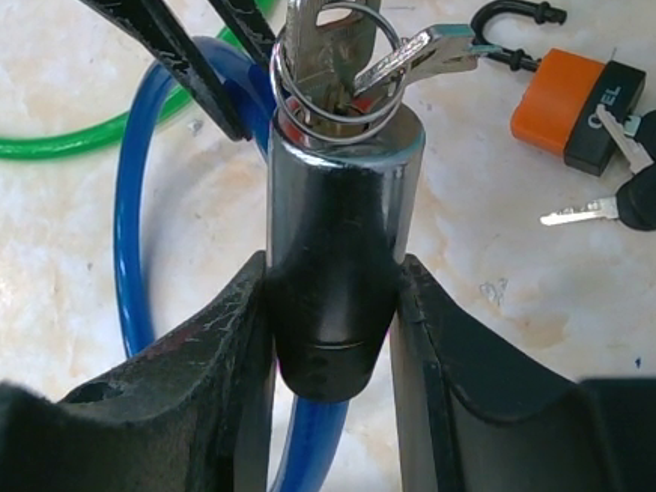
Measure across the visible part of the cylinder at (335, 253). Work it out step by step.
Physical span ≈ 2.4 cm
Edge pixels: (267, 252), (403, 255)
Span in the image = √((403 − 267)² + (255 − 252)²) = 136 px
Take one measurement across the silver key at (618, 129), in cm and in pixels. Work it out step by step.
Physical span ≈ 3.0 cm
Edge pixels: (603, 104), (643, 168)
Span in the image = √((643 − 603)² + (168 − 104)²) = 75 px
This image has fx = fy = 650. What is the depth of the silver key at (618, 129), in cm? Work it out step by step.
Depth = focal length × physical span ÷ span in the image = 650 × 3.0 ÷ 75 = 26.0 cm
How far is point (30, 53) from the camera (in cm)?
38.5
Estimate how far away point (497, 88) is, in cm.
30.1
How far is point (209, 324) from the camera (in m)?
0.099
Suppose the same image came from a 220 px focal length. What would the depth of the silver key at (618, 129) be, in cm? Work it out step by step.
Depth = focal length × physical span ÷ span in the image = 220 × 3.0 ÷ 75 = 8.8 cm
